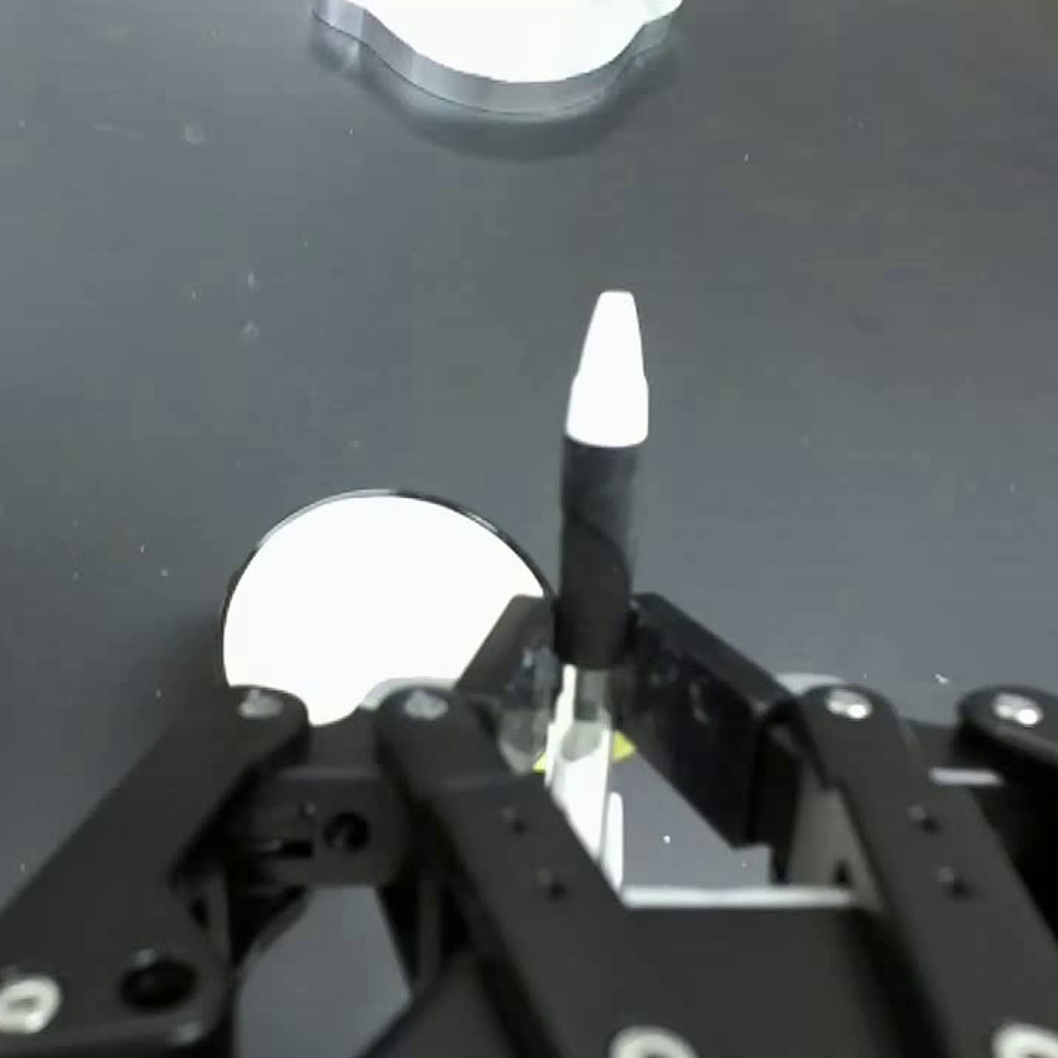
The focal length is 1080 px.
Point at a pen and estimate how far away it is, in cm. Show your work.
Pixel: (607, 406)
Edge pixels: (560, 585), (631, 589)
Apparent span = √((631 - 560)² + (589 - 585)²) = 71 px
Real span ≈ 1.0 cm
Distance = focal length · real span / apparent span = 1080 · 1.0 / 71 = 15.2 cm
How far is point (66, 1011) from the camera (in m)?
0.08
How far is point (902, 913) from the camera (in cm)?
8.5
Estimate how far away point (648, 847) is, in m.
0.09
